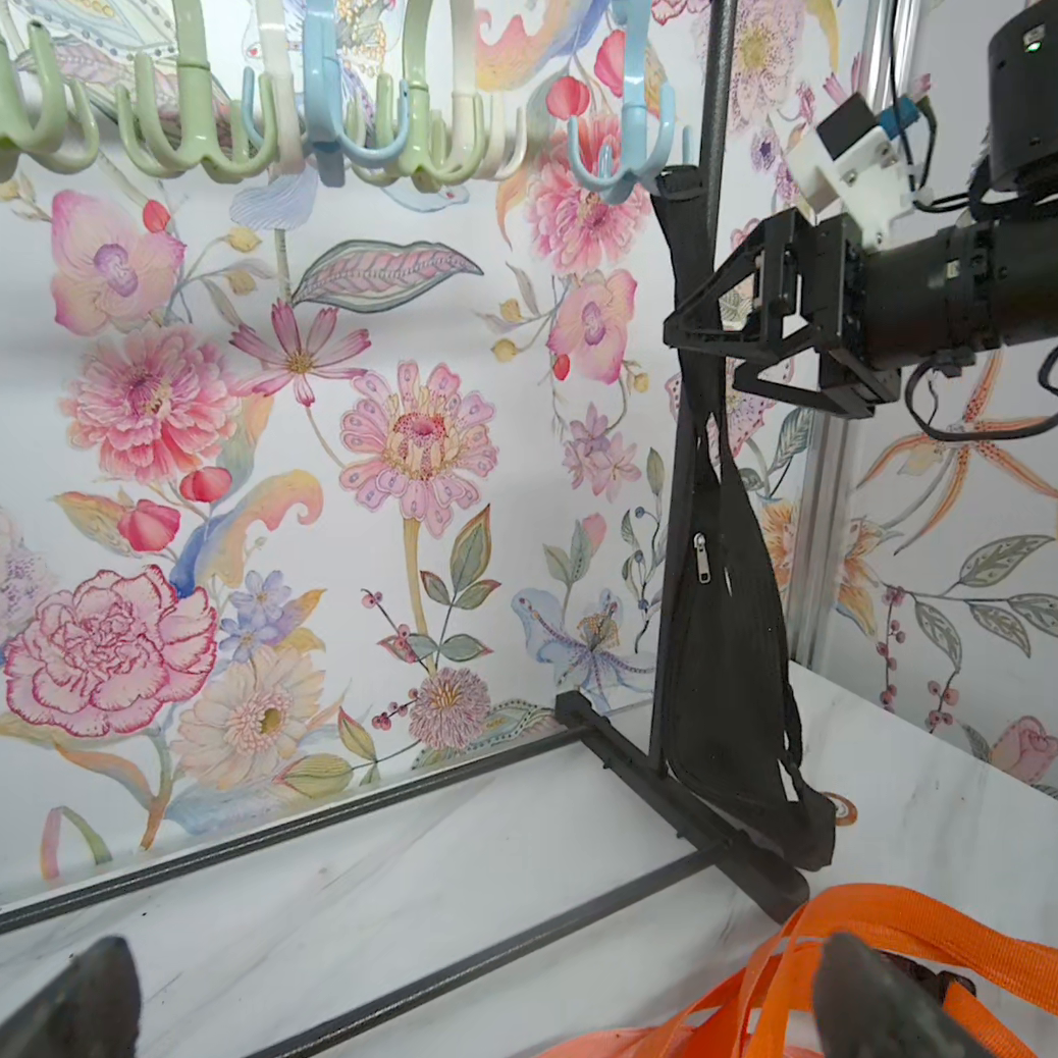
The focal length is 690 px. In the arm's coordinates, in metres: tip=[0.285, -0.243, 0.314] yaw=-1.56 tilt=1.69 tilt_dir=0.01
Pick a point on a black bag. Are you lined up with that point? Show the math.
Black bag: pixel (730, 737)
Going straight down, the gripper lands: below the picture
Gap right in the picture: about 0.180 m
Gap up in the picture: about 0.366 m
Picture right, in the arm's axes = (cos(yaw), sin(yaw)) = (cos(-1.56), sin(-1.56)) = (0.011, -1.000)
Picture up, in the arm's axes = (-sin(yaw), cos(yaw)) = (1.000, 0.011)
Move = gap right * picture right + gap up * picture up = 0.180 * (0.011, -1.000) + 0.366 * (1.000, 0.011) = (0.368, -0.176) m
Target = tip + move = (0.285, -0.243) + (0.368, -0.176) = (0.653, -0.419) m
Length of the move = sqrt(0.368^2 + (-0.176)^2) = 0.408 m
Lined up (within 0.02 m)? 0.408 >= 0.02, so no
